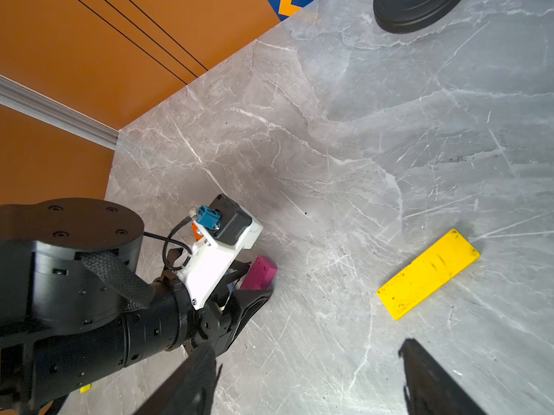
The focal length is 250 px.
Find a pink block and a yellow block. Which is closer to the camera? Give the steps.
Pink block: pixel (262, 271), depth ≈ 31.4 cm
Yellow block: pixel (445, 259), depth ≈ 21.6 cm
Compare the depths: 21.6 < 31.4
Closer: yellow block
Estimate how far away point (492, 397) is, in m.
0.191
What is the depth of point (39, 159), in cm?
60.1
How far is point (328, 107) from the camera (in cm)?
34.2
